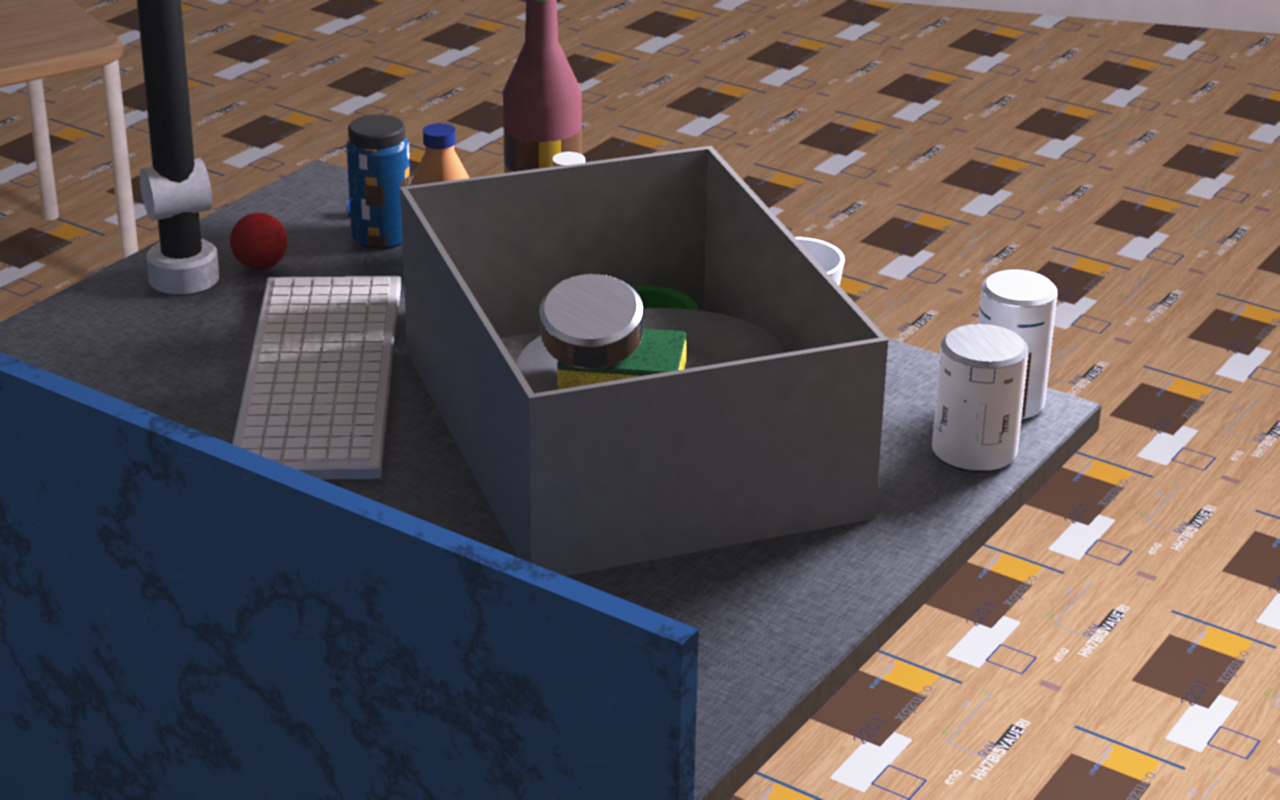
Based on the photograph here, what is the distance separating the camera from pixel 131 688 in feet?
6.338

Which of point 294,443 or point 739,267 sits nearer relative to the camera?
point 294,443

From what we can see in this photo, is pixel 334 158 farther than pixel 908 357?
Yes

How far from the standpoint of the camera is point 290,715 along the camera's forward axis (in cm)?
182.4

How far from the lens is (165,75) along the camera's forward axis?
2.209m

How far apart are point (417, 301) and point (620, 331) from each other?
0.278 meters

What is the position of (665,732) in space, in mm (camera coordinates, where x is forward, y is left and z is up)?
(1592, -17, -223)

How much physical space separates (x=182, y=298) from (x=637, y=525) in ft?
2.082

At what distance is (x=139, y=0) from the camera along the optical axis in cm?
217.8

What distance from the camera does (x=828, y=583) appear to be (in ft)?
6.230

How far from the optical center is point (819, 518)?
6.439 ft

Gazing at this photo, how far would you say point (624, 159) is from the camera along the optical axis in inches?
86.41

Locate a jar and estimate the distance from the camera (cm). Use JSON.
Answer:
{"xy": [377, 179], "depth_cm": 236.2}

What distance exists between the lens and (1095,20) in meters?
5.198

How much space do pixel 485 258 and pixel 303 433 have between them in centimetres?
25.8

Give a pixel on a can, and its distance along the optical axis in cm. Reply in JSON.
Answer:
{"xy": [979, 397], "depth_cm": 200.6}

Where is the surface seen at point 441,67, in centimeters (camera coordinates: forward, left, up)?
(492.0, 41.2, 69.0)

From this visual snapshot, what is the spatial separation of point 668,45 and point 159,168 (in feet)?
9.441

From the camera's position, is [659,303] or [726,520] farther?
[659,303]
